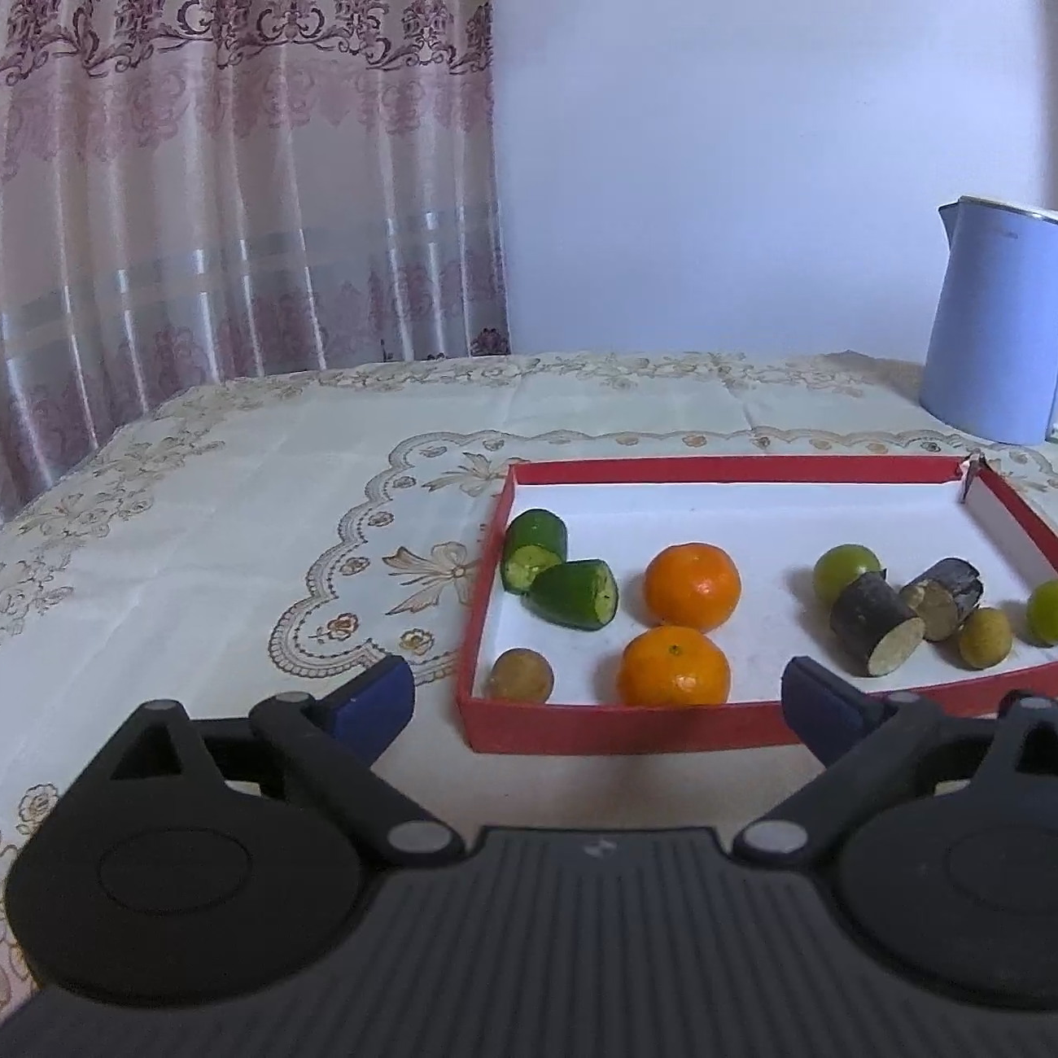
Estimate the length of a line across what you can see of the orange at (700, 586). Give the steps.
Physical size ≈ 4.5 cm
Edge pixels: (645, 576), (740, 594)
Size in pixels = √((740 − 645)² + (594 − 576)²) = 97 px
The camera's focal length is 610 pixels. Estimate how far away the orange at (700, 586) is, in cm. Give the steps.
Distance from the camera = focal length × physical size ÷ size in pixels = 610 × 4.5 ÷ 97 = 28.3 cm
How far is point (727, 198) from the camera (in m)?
1.050
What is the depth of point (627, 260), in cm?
119.9
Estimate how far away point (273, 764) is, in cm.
7.8
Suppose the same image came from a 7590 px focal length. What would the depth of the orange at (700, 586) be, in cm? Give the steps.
Distance from the camera = focal length × physical size ÷ size in pixels = 7590 × 4.5 ÷ 97 = 352.1 cm
